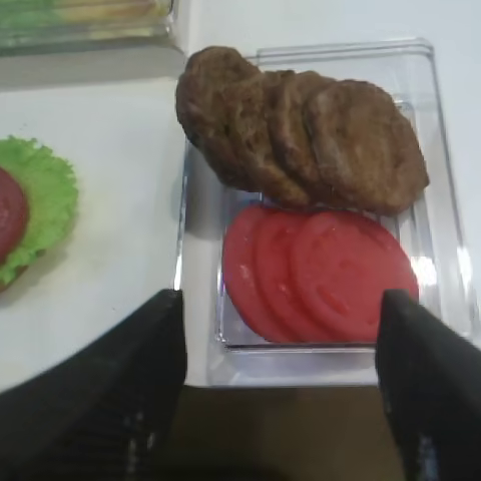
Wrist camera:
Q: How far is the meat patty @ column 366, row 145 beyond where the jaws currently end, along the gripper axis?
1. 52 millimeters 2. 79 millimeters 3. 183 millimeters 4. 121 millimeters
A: 3
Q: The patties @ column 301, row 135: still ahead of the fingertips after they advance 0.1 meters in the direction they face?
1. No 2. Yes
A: 2
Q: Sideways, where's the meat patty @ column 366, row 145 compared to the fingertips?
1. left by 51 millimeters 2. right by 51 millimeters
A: 2
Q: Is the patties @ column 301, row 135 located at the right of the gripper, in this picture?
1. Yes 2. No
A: 1
